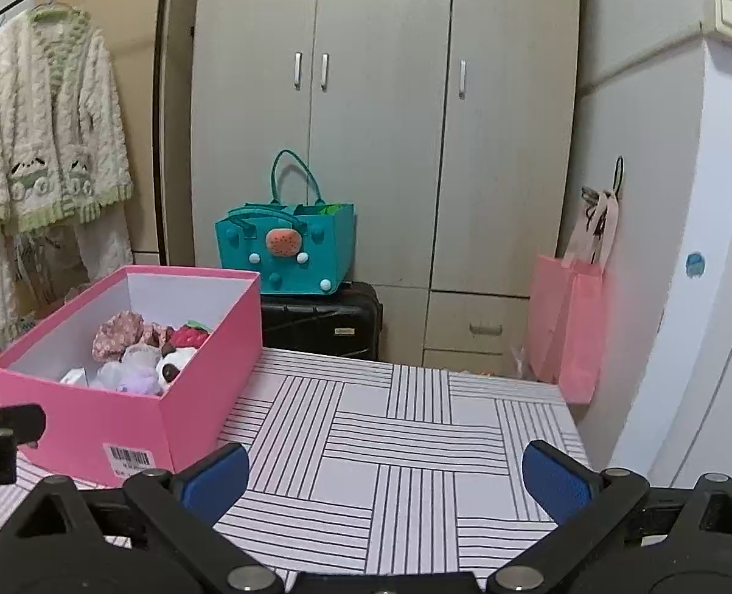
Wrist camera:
**Let me know whether the surface at 45,190 is farther from the camera than 50 cm. Yes or no?**
Yes.

**100 cm: is the surface at 184,281 farther than that from the camera? Yes or no?**
No.

**How much distance separates the camera from the surface at 423,543? Round it.**
31 cm.

